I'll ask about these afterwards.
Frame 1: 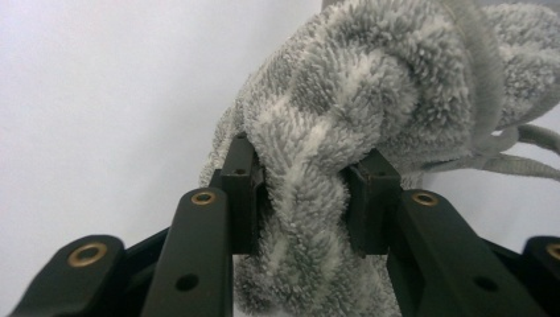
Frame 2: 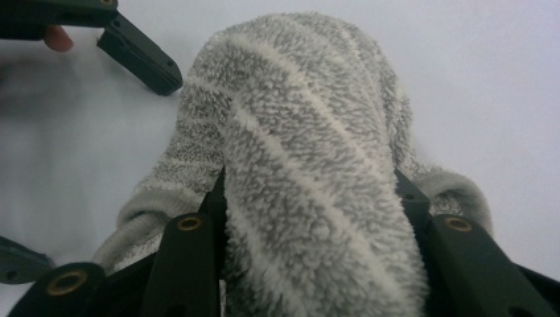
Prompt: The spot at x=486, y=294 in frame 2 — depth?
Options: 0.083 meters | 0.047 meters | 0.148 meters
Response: 0.047 meters

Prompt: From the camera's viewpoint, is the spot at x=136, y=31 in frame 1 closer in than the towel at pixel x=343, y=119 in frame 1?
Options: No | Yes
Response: No

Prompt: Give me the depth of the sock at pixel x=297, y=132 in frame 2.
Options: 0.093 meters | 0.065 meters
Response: 0.065 meters

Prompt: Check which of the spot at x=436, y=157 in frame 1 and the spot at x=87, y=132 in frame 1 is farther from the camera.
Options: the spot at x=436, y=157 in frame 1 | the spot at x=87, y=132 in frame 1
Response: the spot at x=87, y=132 in frame 1

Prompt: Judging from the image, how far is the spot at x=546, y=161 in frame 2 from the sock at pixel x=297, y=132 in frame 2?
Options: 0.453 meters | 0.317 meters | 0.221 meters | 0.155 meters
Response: 0.155 meters

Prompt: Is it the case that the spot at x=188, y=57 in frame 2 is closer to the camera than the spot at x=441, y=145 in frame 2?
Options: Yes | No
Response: No

